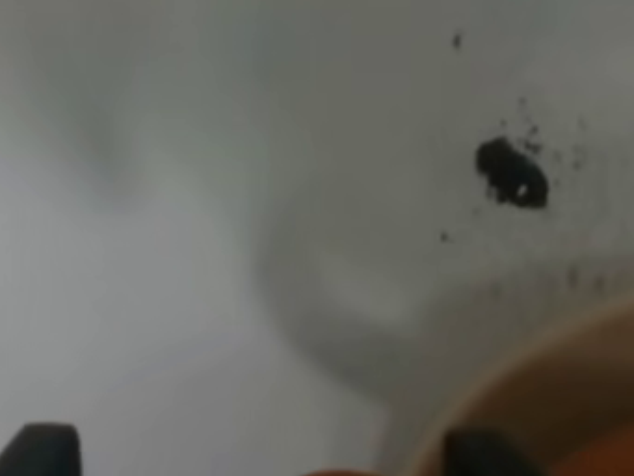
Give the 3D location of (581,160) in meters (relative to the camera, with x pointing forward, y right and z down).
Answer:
(0.162, 0.037, -0.011)

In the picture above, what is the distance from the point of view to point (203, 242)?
17.1 centimetres

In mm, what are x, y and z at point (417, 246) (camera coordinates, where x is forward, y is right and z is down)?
(168, 15, 1)

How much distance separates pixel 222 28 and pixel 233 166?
0.067 feet

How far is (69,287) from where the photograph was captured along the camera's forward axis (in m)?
0.175

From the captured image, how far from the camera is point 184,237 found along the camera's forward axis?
0.171 metres

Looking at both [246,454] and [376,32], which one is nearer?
[376,32]

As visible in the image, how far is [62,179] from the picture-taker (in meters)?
0.170

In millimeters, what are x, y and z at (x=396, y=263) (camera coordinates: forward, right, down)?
(169, 12, 4)

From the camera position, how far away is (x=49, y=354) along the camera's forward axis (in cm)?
17.8

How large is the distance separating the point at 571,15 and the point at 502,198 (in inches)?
1.07

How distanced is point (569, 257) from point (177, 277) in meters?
0.058

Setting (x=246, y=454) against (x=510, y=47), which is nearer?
(x=510, y=47)

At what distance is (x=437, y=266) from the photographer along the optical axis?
0.552ft

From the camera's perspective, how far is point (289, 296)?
0.564 ft

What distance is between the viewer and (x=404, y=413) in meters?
0.175

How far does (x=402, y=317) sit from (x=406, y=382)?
0.010m

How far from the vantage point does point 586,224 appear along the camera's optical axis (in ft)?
0.539

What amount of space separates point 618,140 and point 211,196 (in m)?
0.058
